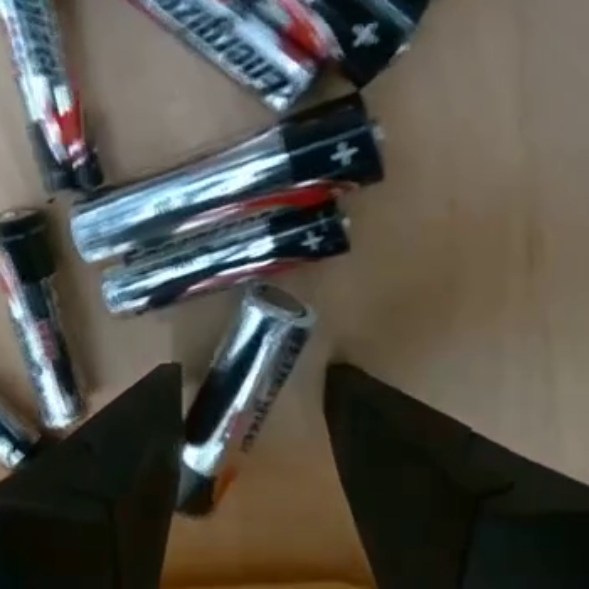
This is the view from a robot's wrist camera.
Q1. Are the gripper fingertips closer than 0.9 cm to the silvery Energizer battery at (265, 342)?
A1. no

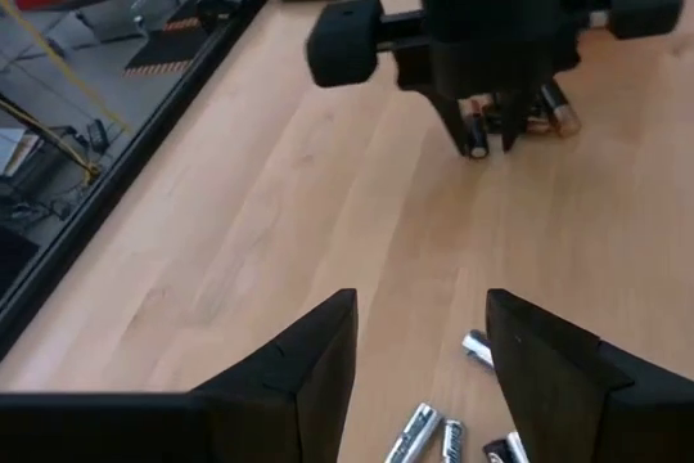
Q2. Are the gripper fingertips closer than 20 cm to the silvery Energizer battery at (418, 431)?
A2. yes

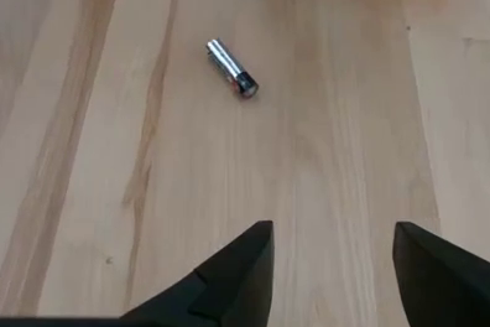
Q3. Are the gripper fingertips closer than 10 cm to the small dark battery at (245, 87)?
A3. no

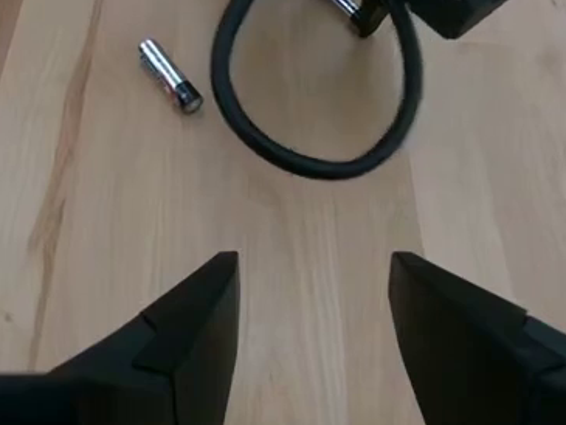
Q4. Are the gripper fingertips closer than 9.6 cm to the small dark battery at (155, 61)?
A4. no

